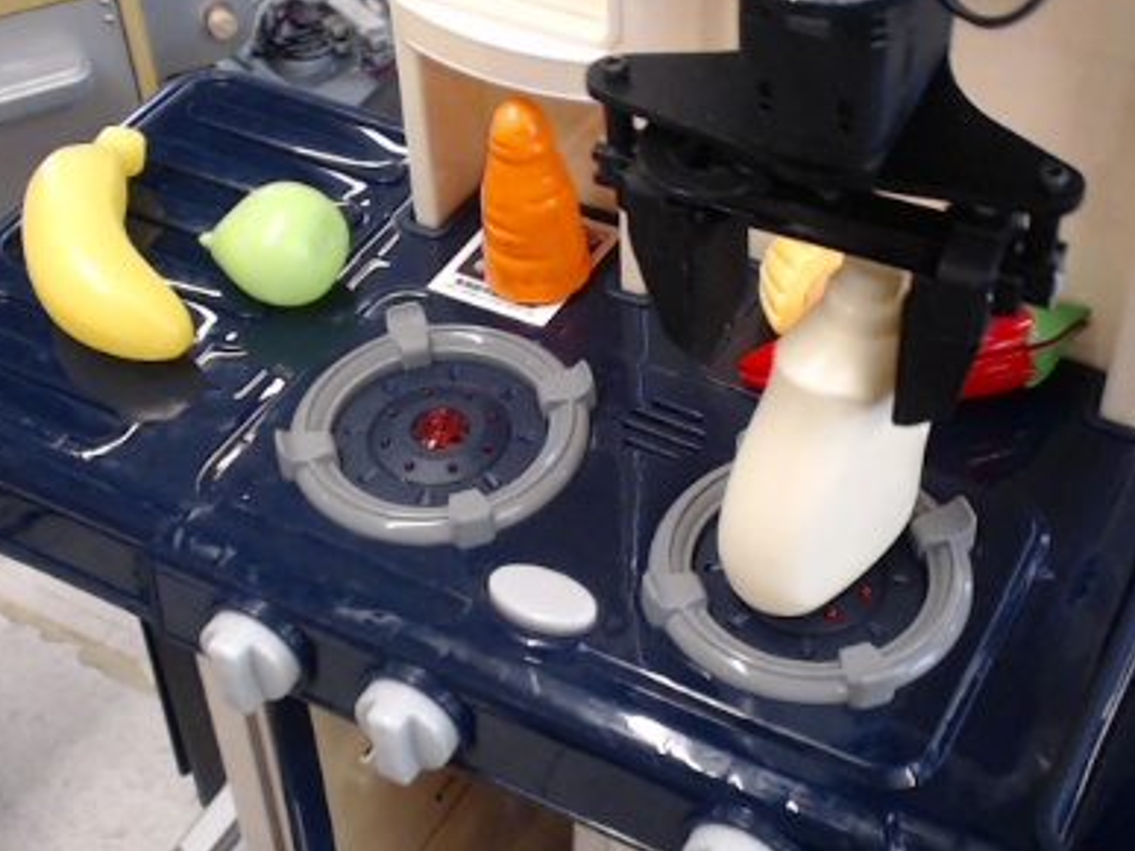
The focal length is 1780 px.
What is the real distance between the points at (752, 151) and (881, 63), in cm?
3.7
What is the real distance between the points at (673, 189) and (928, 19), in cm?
6.2
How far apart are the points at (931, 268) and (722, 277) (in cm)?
6.9
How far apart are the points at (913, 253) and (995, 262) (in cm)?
2.1
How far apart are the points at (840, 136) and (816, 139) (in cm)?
0.5
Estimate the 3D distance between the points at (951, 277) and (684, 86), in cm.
6.6
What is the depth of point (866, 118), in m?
0.330
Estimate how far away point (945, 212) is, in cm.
35.9
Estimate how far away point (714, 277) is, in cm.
39.9
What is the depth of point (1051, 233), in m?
0.344
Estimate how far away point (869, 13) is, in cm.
30.6
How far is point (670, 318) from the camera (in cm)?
39.3
